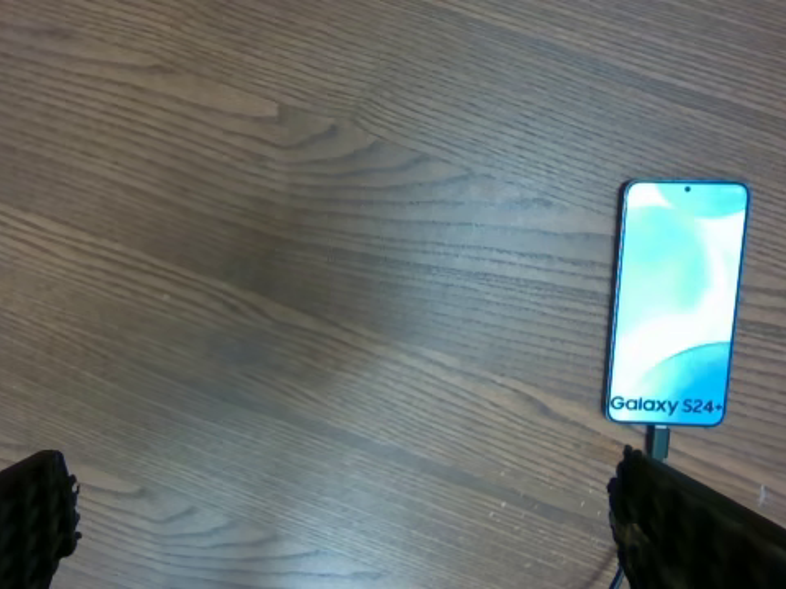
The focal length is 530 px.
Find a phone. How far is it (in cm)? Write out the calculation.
Position in the image: (682, 229)
Edge pixels: (665, 424), (687, 180)
Apparent span = √((687 - 665)² + (424 - 180)²) = 245 px
Real span ≈ 15.7 cm
Distance from the camera = focal length · real span / apparent span = 530 · 15.7 / 245 = 34.0 cm
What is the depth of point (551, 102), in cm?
33.5
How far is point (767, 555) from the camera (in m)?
0.061
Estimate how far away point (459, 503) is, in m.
0.368
